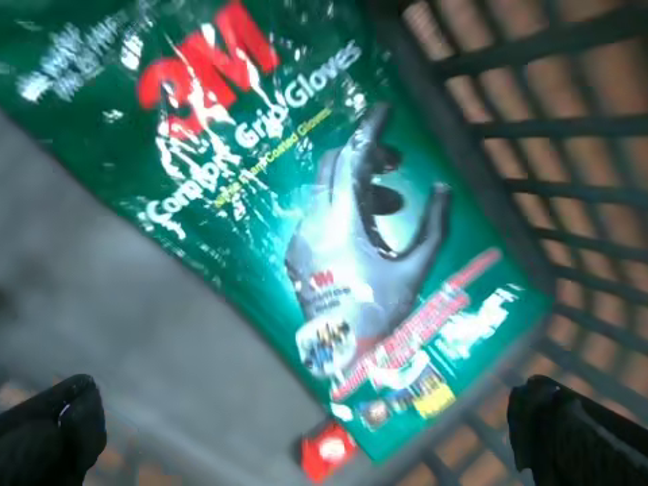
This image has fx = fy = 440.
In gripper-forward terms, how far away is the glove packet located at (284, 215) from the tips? The glove packet located at (284, 215): 0.130 m.
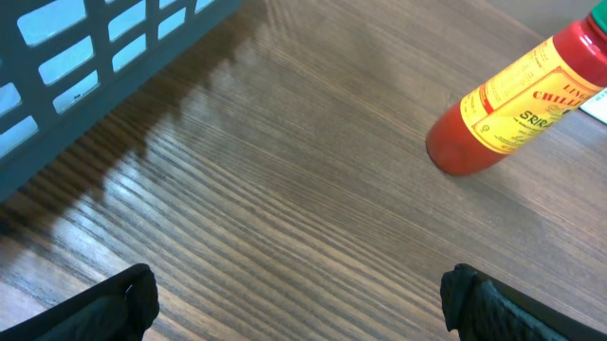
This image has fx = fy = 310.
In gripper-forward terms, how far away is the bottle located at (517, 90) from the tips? The bottle located at (517, 90): 0.143 m.
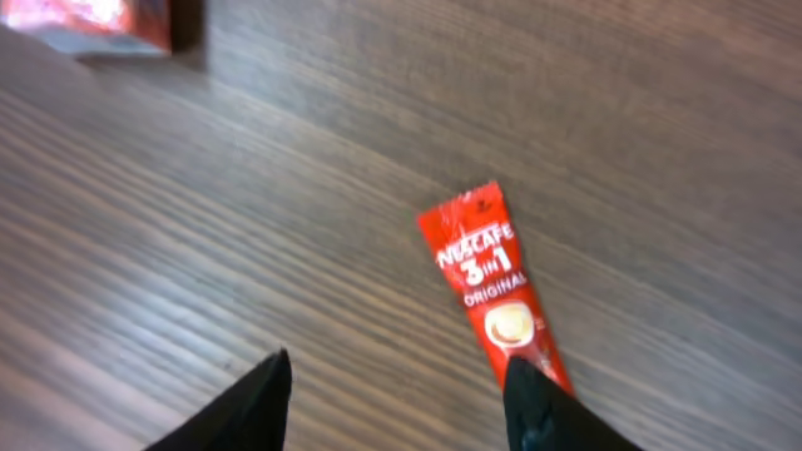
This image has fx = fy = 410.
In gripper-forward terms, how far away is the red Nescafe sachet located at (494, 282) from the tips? The red Nescafe sachet located at (494, 282): 0.056 m.
